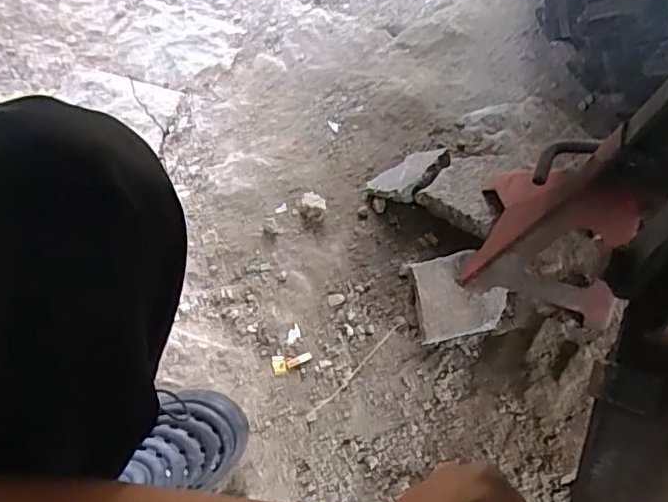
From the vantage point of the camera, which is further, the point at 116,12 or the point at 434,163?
the point at 116,12

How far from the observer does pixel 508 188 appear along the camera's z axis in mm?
704

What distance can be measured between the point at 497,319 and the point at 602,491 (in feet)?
1.118

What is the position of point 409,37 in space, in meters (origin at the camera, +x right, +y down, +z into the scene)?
(0.117, -0.331, 0.950)

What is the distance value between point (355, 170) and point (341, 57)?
20.1cm

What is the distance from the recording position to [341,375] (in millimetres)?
706

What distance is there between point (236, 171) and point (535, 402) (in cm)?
48.5

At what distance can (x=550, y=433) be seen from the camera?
0.644 m

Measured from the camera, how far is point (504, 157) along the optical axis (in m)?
0.805

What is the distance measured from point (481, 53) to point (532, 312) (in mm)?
436

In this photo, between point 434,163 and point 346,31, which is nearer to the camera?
point 434,163

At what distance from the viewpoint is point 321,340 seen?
72.6 cm

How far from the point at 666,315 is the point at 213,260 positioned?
549 mm

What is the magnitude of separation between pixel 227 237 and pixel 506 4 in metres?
0.600

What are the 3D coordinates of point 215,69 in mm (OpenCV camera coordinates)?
(-177, -270, 911)

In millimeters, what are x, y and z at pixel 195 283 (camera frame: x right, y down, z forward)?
(-175, 41, 761)

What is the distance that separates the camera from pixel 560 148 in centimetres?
62.3

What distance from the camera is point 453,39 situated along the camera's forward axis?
948 millimetres

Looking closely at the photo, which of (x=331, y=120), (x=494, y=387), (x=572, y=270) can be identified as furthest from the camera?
(x=331, y=120)

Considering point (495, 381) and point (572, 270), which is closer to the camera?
point (495, 381)

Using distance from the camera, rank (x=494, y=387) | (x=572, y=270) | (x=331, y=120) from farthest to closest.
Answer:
1. (x=331, y=120)
2. (x=572, y=270)
3. (x=494, y=387)

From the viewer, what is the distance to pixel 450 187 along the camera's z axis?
2.538 ft

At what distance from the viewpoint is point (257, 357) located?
71.2 cm
